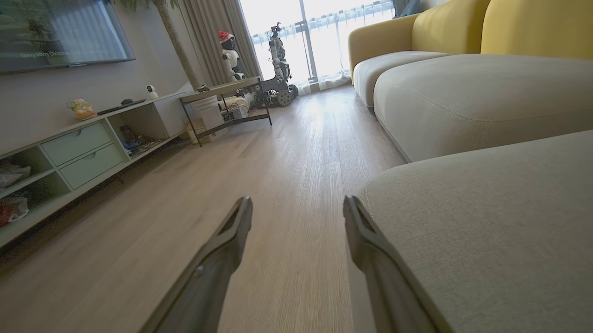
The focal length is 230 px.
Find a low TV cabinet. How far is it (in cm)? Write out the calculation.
Location: (83, 148)
Opposite edges: (66, 127), (100, 182)
Apparent span = sqrt((100 - 66)**2 + (182 - 127)**2) = 65 px
Actual span ~ 36.7 cm
Distance = focal length * actual span / apparent span = 230 * 36.7 / 65 = 129.9 cm
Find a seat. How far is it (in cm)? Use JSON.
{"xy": [486, 222], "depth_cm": 20.6}
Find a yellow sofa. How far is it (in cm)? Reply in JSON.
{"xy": [444, 32], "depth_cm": 153.3}
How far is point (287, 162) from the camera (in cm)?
132.7
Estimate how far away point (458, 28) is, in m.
1.353
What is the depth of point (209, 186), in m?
1.307
